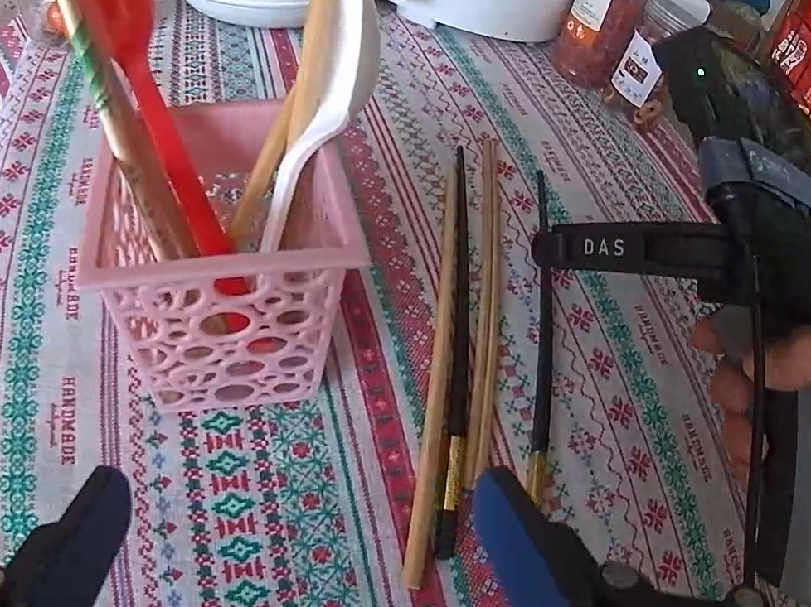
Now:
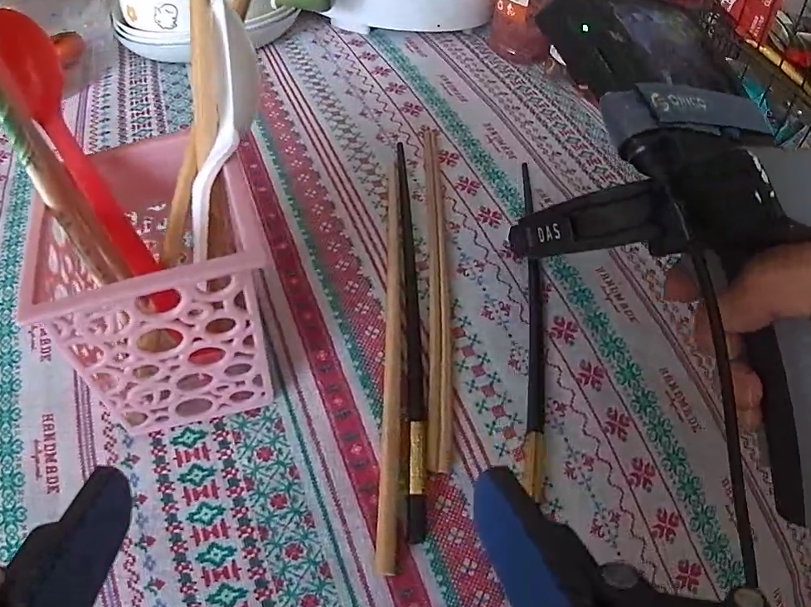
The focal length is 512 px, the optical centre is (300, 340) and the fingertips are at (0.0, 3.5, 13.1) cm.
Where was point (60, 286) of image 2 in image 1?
[118, 247]
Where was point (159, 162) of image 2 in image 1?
[238, 128]
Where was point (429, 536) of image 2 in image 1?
[456, 552]
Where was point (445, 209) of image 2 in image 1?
[499, 222]
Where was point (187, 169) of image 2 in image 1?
[275, 141]
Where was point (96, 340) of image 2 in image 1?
[157, 315]
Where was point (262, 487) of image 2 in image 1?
[295, 484]
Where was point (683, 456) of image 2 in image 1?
[693, 503]
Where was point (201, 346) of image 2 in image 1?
[265, 335]
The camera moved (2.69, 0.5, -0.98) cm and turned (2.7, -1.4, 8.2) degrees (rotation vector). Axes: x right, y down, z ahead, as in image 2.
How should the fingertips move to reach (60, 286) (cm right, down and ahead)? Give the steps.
Match in image 1: (118, 247)
Lens distortion: too large to triangulate
Depth: about 15.9 cm
Right of the camera: about -8.1 cm
Down from the camera: about -1.8 cm
From the fingertips = (right, down, depth) - fingertips = (-8.1, -1.8, 15.9) - (0.0, 3.5, 13.1) = (-8.1, -5.3, 2.8) cm
If I closed now, would that point be between the fingertips? no
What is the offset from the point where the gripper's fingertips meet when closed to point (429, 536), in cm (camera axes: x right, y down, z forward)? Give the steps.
Match in image 1: (456, 552)
Lens distortion: too large to triangulate
Depth: about 19.0 cm
Right of the camera: about 5.2 cm
Down from the camera: about 7.9 cm
From the fingertips = (right, down, depth) - fingertips = (5.2, 7.9, 19.0) - (0.0, 3.5, 13.1) = (5.2, 4.4, 5.9) cm
If I closed now, would that point be between the fingertips? no
